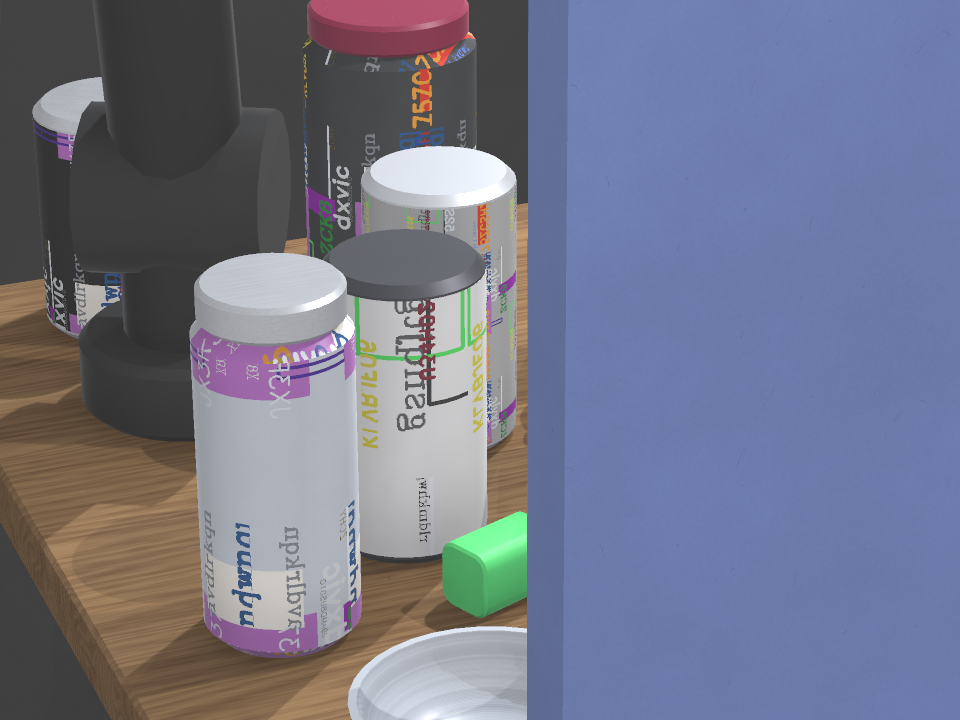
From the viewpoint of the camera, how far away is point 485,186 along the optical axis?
123.6 cm

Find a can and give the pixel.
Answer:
(417,389)

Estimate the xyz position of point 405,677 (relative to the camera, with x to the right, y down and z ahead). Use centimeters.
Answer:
(-2.7, 11.5, 107.3)

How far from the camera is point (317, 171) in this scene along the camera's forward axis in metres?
1.390

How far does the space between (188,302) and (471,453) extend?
173 millimetres

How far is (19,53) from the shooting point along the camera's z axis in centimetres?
164.5

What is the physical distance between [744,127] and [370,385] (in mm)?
562

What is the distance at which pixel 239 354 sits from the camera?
3.505 ft

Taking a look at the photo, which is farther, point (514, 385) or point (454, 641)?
point (514, 385)

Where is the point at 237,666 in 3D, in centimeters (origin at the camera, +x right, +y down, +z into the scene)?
(-9.2, 11.6, 111.8)

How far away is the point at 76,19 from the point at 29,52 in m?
0.032

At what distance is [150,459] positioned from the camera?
4.192ft

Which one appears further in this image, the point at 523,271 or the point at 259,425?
the point at 523,271

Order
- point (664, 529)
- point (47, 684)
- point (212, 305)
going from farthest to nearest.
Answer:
point (47, 684), point (212, 305), point (664, 529)

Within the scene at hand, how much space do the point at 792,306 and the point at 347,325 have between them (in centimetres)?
47.7

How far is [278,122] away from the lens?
1.289 metres

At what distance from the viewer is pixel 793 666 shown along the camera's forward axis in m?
0.667

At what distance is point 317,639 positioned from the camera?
111.8 centimetres
